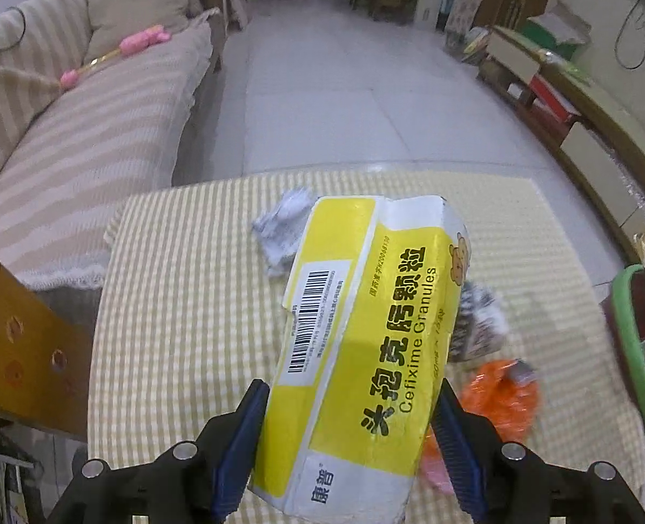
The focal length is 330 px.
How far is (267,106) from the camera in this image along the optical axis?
4.329 ft

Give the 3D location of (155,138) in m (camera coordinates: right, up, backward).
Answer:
(-0.323, 0.248, -0.556)

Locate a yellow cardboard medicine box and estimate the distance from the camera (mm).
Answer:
(361, 351), 93 mm

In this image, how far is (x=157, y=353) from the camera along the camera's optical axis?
0.251 meters

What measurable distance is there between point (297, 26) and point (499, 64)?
1590mm

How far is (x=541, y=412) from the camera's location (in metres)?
0.225

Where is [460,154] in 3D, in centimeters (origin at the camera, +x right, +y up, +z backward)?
(52.5, 43.6, -117.4)

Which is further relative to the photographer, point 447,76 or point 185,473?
point 447,76

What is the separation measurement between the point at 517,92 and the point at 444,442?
1.913m

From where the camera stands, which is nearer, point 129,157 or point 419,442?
point 419,442

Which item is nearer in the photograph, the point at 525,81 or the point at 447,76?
the point at 525,81

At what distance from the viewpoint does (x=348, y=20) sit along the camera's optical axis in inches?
92.71

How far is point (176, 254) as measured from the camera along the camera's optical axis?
30.8 cm

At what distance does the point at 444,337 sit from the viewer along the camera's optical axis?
0.096 m

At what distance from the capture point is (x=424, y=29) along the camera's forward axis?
2377 mm

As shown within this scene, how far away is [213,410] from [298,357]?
17.1 cm

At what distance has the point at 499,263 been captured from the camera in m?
0.316

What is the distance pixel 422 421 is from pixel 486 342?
0.580ft
